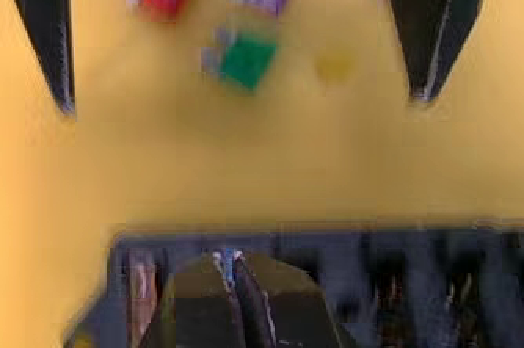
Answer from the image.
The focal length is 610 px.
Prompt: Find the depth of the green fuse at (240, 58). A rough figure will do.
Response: Looking through the camera, the green fuse at (240, 58) is about 17 centimeters away.

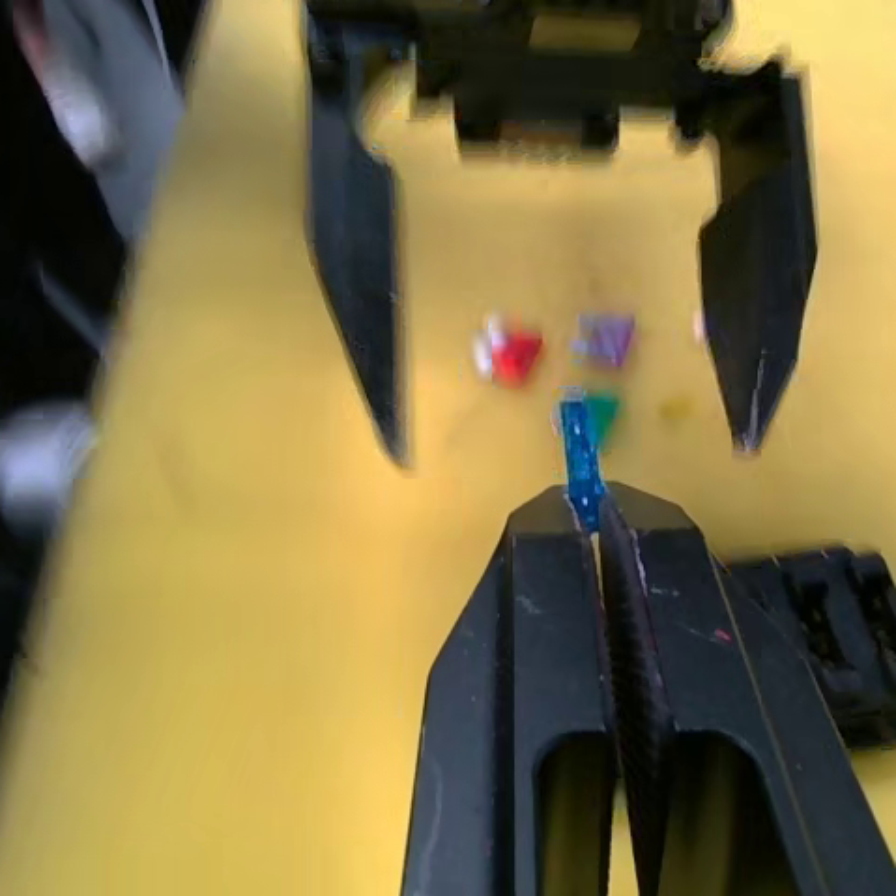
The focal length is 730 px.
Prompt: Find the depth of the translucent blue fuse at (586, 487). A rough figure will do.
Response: Looking through the camera, the translucent blue fuse at (586, 487) is about 9 centimeters away.

